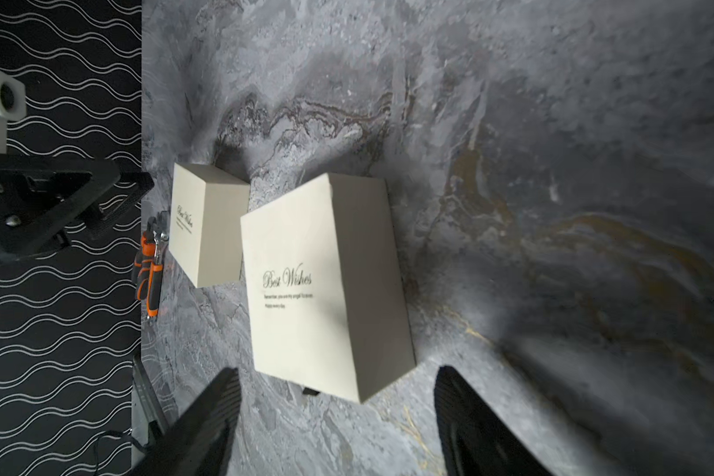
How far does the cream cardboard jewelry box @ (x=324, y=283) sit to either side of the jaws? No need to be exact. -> For the cream cardboard jewelry box @ (x=324, y=283): 7 millimeters to the left.
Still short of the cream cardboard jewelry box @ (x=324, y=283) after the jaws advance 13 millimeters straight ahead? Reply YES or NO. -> YES
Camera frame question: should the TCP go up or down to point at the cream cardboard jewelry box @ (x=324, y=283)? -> Up, in its own frame.
